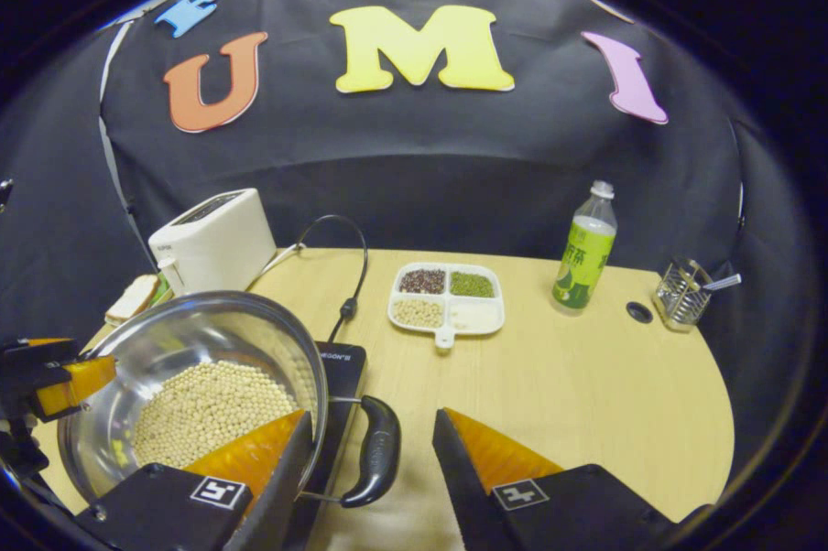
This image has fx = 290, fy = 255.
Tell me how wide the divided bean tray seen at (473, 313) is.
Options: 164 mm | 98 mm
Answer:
164 mm
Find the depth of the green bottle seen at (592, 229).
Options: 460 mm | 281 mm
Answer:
281 mm
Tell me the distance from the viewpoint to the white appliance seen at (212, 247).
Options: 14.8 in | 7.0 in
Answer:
14.8 in
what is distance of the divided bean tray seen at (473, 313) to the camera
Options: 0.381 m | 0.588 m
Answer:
0.381 m
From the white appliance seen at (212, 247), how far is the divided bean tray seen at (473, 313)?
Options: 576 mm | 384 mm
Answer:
384 mm
